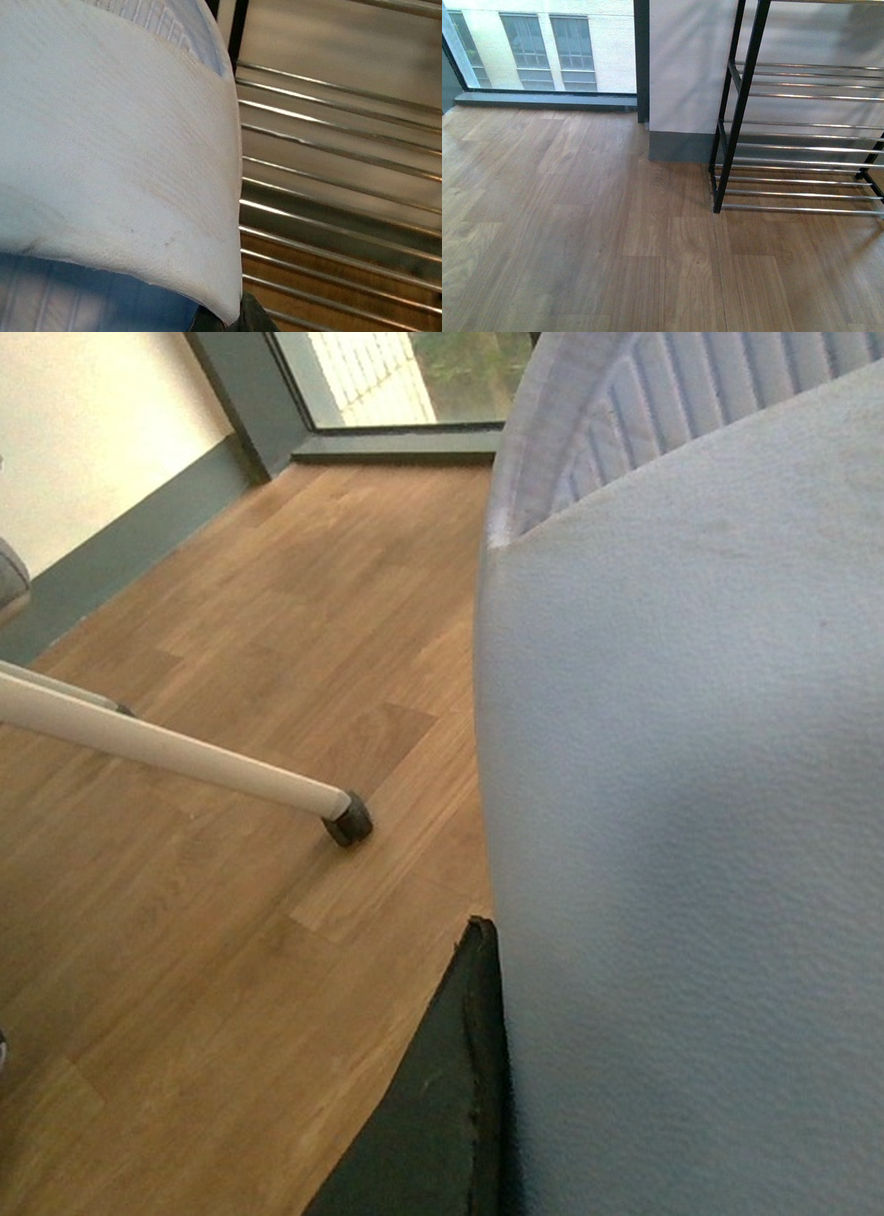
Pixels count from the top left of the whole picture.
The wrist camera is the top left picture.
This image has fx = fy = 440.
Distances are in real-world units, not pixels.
A straight line from the spot at pixel (24, 302) to the spot at pixel (155, 266) would be 2.3 inches long.
From the look of it, the spot at pixel (167, 17) is 5.1 inches from the camera.
Relative to the camera, the spot at pixel (24, 302) sits at a depth of 4.3 inches.
